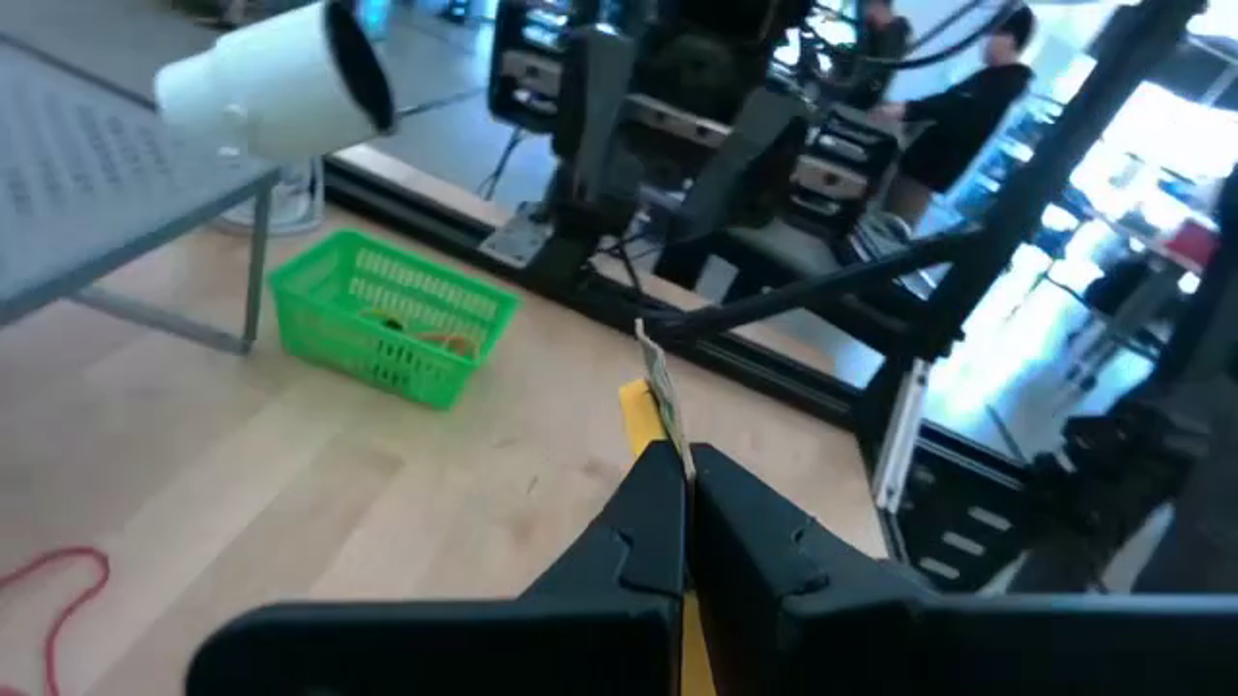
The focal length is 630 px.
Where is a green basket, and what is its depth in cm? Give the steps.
Pixel: (362, 279)
Edge pixels: (273, 273), (486, 356)
Apparent size = sqrt((486 - 273)^2 + (356 - 273)^2) = 229 px
Actual size: about 16.7 cm
Distance from the camera = focal length * actual size / apparent size = 630 * 16.7 / 229 = 45.9 cm
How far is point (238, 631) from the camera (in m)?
0.035
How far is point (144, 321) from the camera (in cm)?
41.0
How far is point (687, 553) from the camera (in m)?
0.087
